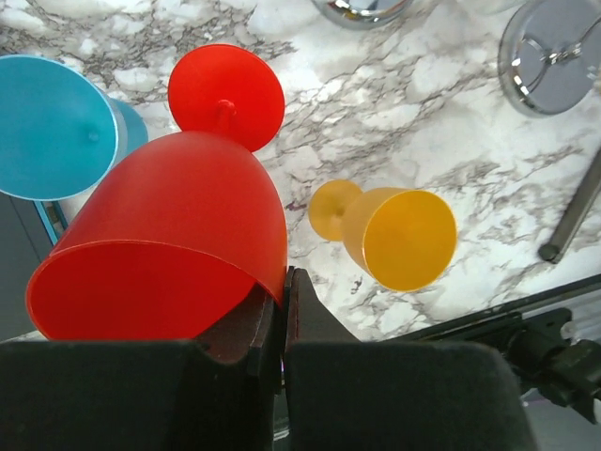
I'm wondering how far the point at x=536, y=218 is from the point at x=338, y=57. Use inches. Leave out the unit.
14.5
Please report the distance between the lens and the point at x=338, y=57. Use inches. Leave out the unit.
16.0
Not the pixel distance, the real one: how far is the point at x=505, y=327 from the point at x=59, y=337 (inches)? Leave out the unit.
23.2
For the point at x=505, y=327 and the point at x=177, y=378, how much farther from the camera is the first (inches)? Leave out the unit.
20.3
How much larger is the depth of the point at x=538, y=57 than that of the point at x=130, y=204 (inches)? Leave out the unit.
13.7
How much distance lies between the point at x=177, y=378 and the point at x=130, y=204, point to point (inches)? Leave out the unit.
3.2
